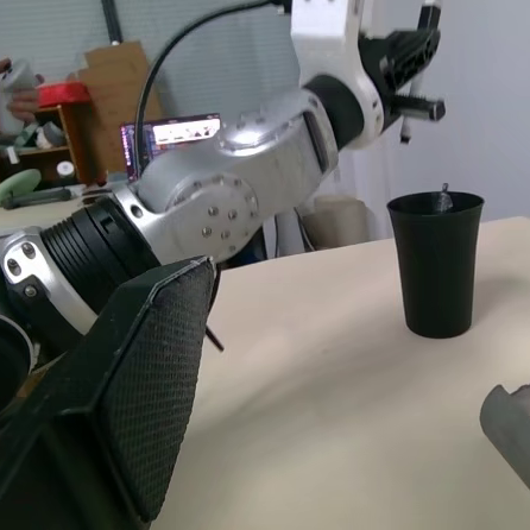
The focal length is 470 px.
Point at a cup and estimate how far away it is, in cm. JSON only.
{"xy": [437, 264], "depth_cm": 38.9}
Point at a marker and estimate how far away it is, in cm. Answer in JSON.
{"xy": [428, 21], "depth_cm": 34.0}
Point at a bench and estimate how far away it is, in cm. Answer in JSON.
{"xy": [338, 411], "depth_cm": 33.0}
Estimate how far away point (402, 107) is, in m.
0.332
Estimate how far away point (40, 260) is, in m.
0.223
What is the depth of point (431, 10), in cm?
33.8
